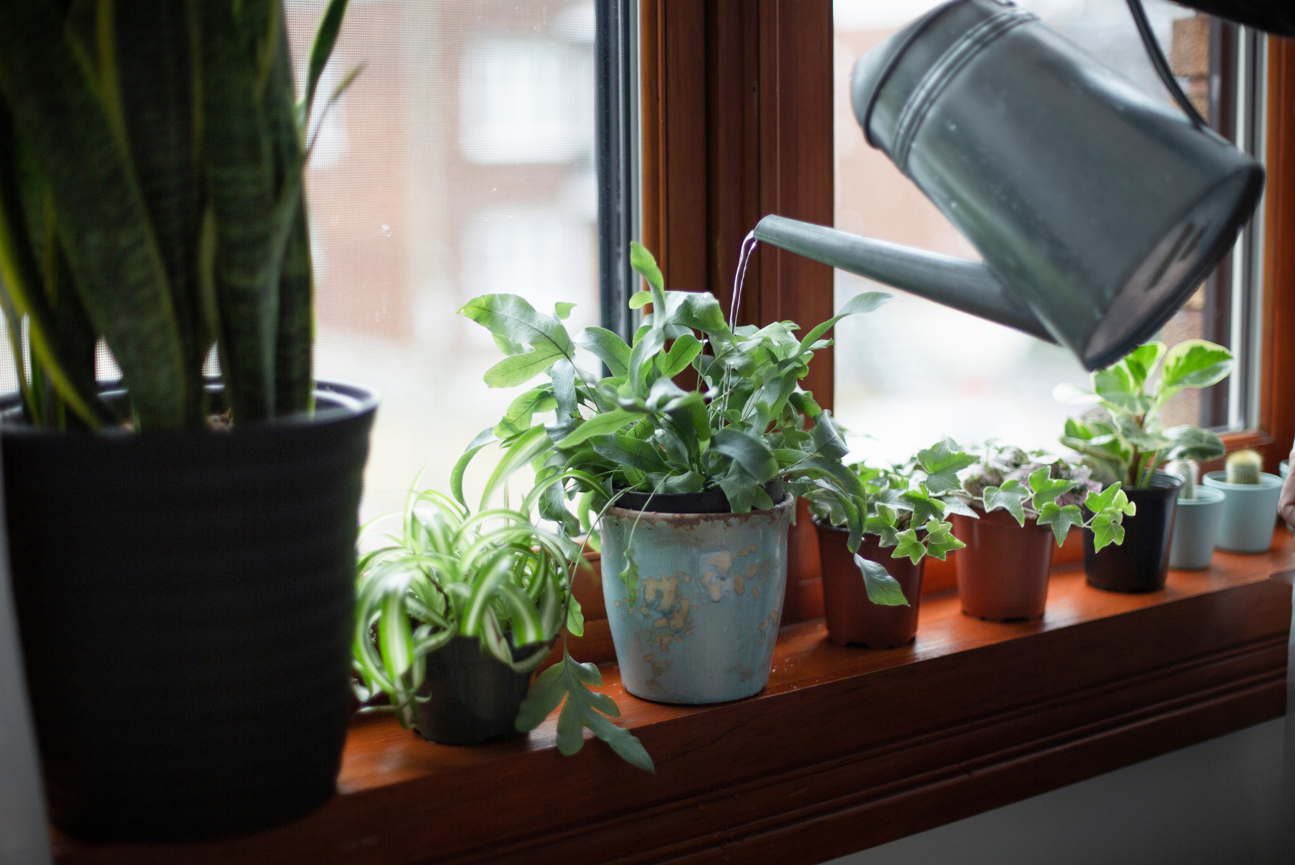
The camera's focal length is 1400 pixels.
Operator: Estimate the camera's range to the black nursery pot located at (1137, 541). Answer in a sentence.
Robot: I'd say 1219 millimeters.
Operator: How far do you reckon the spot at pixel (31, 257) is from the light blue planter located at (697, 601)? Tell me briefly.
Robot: Just about 449 millimeters.
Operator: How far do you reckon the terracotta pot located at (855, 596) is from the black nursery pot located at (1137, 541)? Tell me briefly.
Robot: approx 306 millimeters
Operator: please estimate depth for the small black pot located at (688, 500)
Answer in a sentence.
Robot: The small black pot located at (688, 500) sits about 917 millimeters away.
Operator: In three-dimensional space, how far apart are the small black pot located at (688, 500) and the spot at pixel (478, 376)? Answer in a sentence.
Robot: It's about 215 millimeters.
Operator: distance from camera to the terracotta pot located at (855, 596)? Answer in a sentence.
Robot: It's roughly 1072 millimeters from the lens.
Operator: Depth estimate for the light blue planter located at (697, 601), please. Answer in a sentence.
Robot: That's 920 millimeters.
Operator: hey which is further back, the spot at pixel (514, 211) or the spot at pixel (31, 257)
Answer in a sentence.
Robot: It's the spot at pixel (514, 211).
